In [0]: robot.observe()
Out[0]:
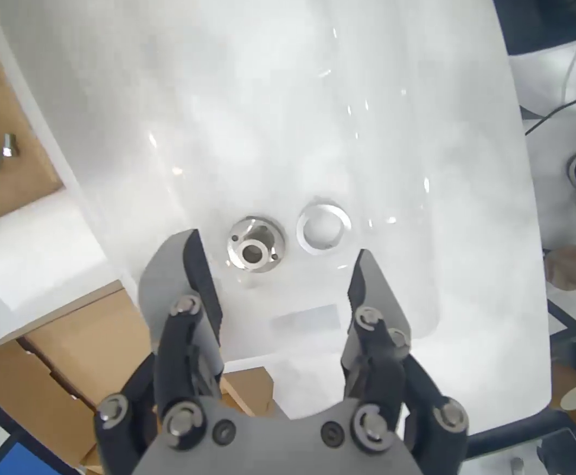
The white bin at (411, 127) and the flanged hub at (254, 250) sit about 0.168m from each other.
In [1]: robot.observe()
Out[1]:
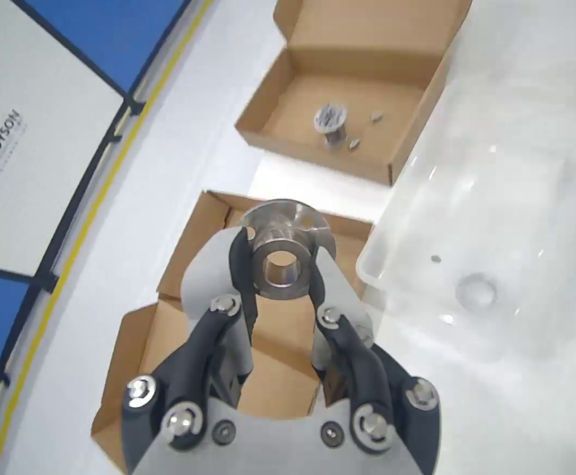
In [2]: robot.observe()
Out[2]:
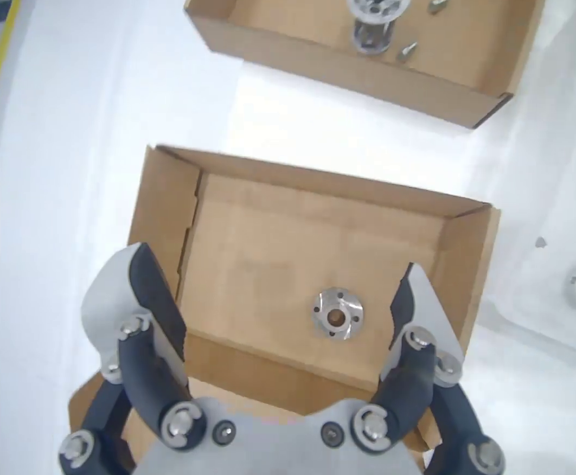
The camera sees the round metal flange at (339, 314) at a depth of 0.280m.
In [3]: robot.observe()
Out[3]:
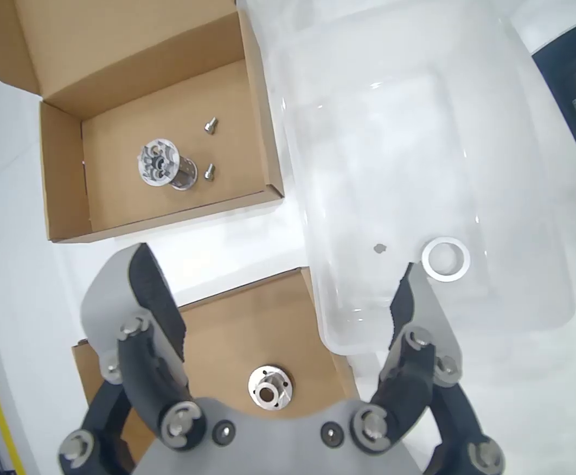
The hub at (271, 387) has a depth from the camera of 0.301m.
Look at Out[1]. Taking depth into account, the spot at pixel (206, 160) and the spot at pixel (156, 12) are 1.389m apart.
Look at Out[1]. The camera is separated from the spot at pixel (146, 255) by 1.265m.
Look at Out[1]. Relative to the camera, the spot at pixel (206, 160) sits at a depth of 1.351m.
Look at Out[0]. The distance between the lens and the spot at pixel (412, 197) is 0.238m.
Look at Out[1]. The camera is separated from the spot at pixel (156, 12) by 1.777m.
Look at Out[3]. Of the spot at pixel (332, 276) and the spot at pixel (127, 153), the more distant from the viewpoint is the spot at pixel (127, 153).
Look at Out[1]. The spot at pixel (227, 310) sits 0.089m from the camera.
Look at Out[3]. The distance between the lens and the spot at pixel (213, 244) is 0.339m.
